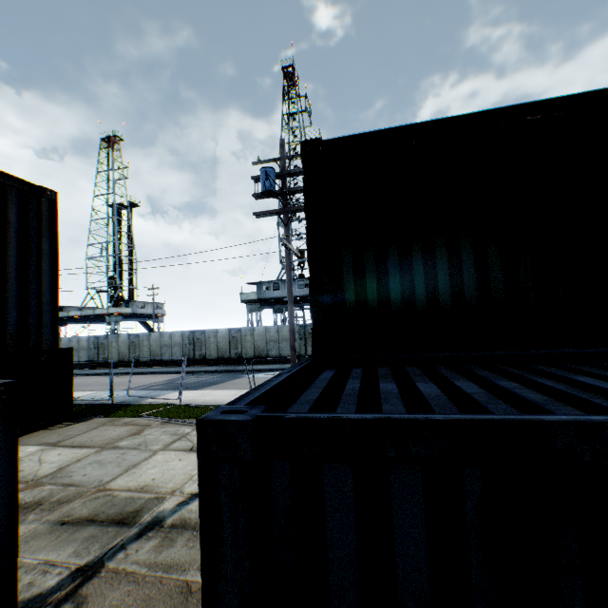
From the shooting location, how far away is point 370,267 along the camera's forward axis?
4.05 m

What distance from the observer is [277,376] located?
261cm

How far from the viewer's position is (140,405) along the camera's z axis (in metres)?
14.4

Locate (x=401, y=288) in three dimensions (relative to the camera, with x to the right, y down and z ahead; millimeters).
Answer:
(1272, -205, 3971)

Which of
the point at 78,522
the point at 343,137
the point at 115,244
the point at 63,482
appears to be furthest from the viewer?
the point at 115,244

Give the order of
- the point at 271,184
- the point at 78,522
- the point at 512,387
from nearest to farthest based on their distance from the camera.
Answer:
the point at 512,387, the point at 78,522, the point at 271,184

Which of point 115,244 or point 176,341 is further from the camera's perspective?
point 115,244

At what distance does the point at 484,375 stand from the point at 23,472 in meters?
11.0

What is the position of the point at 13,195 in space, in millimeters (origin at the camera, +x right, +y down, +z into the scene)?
(-4535, -1700, 4750)

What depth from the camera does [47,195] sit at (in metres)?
5.21

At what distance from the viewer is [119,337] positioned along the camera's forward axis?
31156 millimetres

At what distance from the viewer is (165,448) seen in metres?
8.97

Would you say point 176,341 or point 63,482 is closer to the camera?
point 63,482

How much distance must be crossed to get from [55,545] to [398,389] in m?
6.50

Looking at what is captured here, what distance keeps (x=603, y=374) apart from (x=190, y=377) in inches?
955

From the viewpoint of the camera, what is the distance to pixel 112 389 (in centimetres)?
1527

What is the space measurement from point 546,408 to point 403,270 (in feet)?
8.20

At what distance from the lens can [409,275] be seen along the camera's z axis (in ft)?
13.0

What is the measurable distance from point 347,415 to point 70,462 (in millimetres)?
10371

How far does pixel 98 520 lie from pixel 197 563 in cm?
258

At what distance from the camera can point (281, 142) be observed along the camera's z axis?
10547 millimetres

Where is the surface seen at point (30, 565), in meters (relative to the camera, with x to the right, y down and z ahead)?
(-4.18, 4.00, 4.65)

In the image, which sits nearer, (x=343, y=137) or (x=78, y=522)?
(x=343, y=137)
